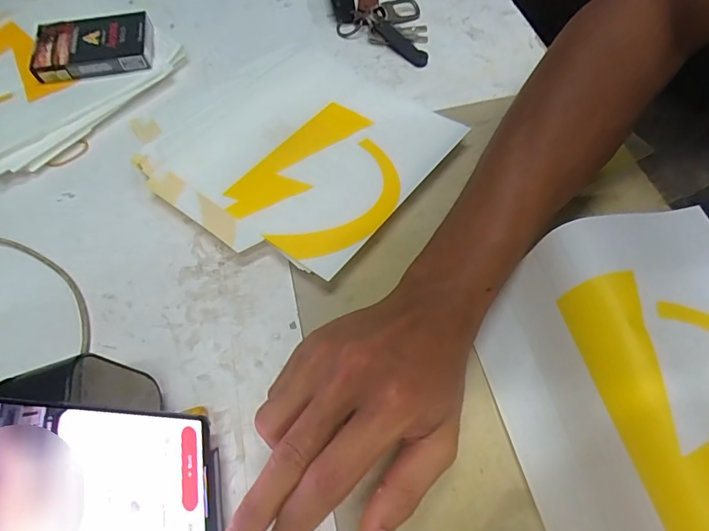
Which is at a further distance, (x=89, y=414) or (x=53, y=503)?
(x=89, y=414)

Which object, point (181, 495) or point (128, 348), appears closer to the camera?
point (181, 495)

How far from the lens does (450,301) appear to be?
0.851 feet

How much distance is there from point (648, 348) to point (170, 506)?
237 millimetres

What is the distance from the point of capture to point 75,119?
39.2 centimetres

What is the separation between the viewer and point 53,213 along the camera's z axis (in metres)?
0.361

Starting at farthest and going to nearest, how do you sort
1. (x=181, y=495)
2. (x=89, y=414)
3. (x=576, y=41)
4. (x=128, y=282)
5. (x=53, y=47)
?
1. (x=53, y=47)
2. (x=128, y=282)
3. (x=576, y=41)
4. (x=181, y=495)
5. (x=89, y=414)

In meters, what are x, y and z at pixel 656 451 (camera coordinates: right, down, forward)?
(0.130, 0.080, 0.196)

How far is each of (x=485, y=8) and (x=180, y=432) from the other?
19.16 inches

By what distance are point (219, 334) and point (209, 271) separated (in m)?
0.049

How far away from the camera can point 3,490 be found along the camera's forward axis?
0.545ft

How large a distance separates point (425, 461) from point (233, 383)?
0.419 feet

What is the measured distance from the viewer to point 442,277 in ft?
0.870

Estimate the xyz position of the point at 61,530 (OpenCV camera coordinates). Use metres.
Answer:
(-0.109, 0.099, 0.177)

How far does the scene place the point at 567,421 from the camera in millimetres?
234

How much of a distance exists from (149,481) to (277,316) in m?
0.121

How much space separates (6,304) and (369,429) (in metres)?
0.281

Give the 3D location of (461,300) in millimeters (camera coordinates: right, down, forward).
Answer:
(61, 20, 259)

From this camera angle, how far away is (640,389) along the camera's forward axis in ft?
0.680

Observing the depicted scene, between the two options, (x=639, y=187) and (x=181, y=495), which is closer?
(x=181, y=495)

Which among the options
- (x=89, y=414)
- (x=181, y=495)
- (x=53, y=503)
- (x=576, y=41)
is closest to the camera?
(x=53, y=503)

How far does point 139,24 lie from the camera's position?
423mm

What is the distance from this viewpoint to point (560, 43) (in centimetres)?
30.3
